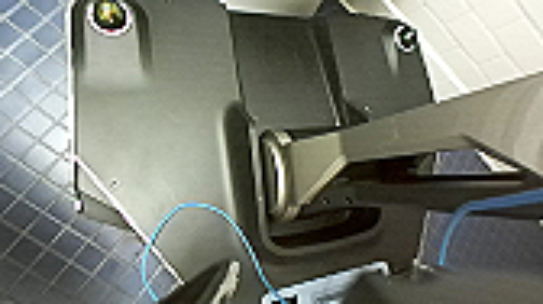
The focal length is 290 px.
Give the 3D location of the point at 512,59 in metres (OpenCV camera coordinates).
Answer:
(0.644, -0.264, 0.756)

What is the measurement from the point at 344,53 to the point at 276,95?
156mm

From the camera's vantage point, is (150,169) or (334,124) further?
(334,124)

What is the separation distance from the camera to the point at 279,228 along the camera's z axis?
1.483ft

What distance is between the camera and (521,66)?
75.2 cm

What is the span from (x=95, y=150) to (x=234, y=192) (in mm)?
182

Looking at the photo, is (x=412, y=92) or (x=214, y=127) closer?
(x=214, y=127)

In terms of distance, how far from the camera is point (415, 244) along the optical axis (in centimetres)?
50.2

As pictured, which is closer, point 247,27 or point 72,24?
point 72,24

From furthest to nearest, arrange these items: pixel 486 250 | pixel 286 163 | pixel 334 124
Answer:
pixel 486 250, pixel 334 124, pixel 286 163

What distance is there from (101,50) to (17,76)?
0.38 m

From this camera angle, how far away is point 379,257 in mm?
471

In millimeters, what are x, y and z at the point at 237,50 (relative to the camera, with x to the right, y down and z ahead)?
(-52, -191, 503)

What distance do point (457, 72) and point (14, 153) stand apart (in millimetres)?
1179

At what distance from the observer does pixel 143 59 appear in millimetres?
407

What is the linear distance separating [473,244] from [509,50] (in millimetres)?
674

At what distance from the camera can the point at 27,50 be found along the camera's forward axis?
0.62 m

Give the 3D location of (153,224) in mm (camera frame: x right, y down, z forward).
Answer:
(-142, 80, 359)

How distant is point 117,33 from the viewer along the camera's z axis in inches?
15.58

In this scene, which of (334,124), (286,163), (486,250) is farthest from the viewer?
(486,250)

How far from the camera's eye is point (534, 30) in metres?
0.67

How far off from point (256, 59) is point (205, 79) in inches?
4.81

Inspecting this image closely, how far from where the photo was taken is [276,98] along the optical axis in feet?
1.63
